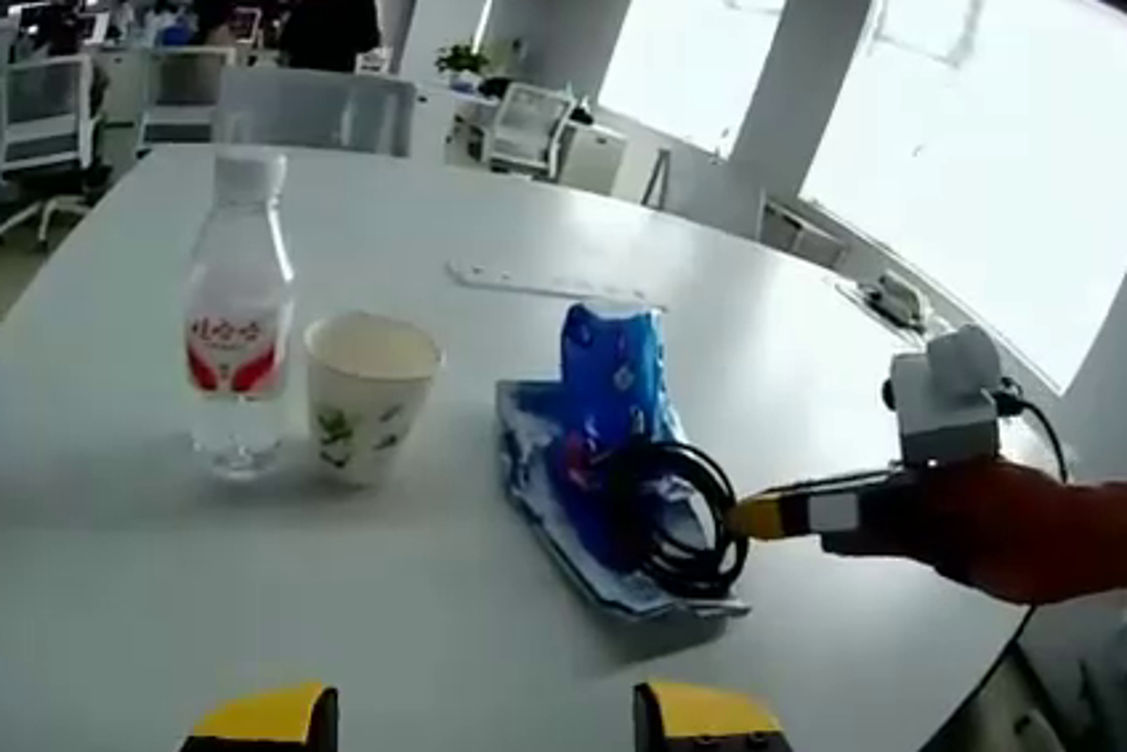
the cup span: 9cm
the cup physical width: 6cm
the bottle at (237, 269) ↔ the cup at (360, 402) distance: 9cm
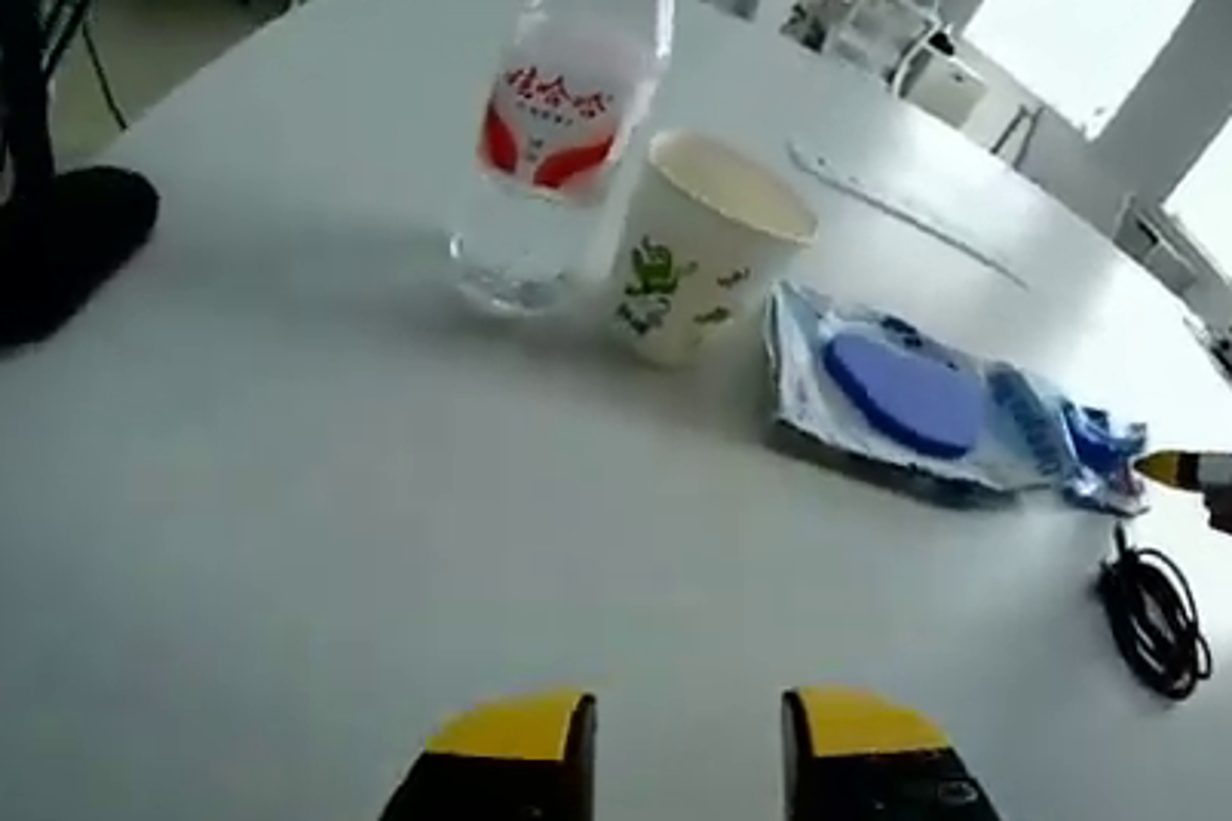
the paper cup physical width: 6cm
